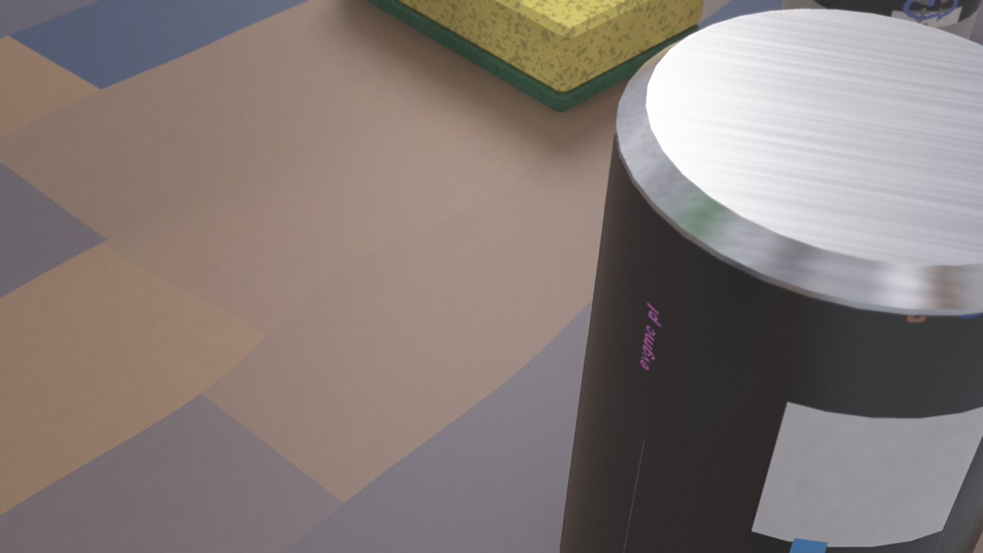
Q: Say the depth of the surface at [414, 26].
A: 422 mm
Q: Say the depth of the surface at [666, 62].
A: 205 mm
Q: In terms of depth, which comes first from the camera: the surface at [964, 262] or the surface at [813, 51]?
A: The surface at [964, 262]
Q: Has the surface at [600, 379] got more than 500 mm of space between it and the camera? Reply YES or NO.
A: NO
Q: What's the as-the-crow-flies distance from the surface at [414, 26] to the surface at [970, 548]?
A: 258 mm
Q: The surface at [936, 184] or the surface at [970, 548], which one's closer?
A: The surface at [936, 184]
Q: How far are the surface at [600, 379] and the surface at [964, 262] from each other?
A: 65 mm
